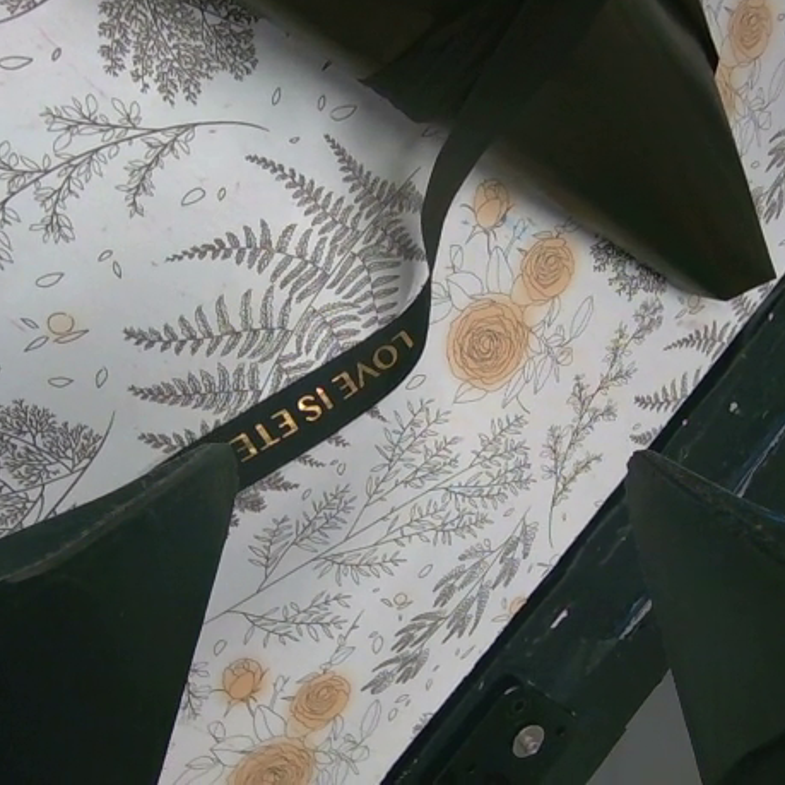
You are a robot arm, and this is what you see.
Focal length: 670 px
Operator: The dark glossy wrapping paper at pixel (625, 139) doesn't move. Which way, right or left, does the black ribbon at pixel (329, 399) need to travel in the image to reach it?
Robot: right
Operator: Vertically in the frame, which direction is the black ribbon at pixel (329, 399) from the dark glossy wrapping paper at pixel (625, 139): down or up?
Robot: down
